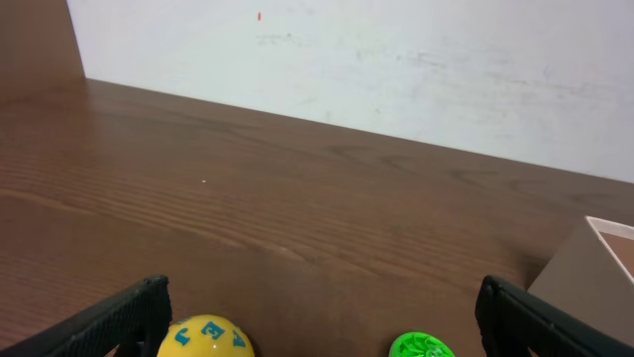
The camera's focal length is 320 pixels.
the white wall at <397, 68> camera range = 535mm
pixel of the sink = can't see any sink
